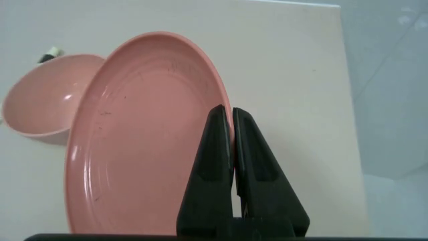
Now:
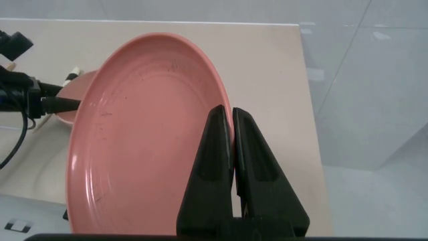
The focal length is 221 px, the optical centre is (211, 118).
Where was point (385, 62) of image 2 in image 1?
out of view
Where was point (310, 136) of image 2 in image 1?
[350, 166]
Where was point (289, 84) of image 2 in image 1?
[323, 87]
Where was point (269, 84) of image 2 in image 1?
[296, 84]
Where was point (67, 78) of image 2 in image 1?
[41, 60]
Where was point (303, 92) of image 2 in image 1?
[341, 100]
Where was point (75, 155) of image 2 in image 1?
moved
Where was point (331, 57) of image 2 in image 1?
[373, 50]
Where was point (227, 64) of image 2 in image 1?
[243, 54]
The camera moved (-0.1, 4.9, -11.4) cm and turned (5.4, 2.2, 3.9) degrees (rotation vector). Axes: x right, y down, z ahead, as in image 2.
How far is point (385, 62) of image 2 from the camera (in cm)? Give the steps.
Match in image 1: out of view, so can't triangulate
Depth by eye ≈ 71.1 cm
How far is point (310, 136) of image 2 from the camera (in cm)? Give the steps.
Match in image 1: (350, 166)
Lens distortion: small
With the camera's turn undone = (350, 166) rotated by (-5.4, -2.2, -3.9) degrees = (345, 178)
Parallax in y = 178 - 136 = 42 px
Pixels from centre = 178 - 118 = 60 px
Depth = (focal length · move down - pixels from centre · move ahead) / parallax = (221 · 4.9 - 60 · (-11.4)) / 42 = (1082.9 - (-684)) / 42 = 1766.9 / 42 = 42.1 cm
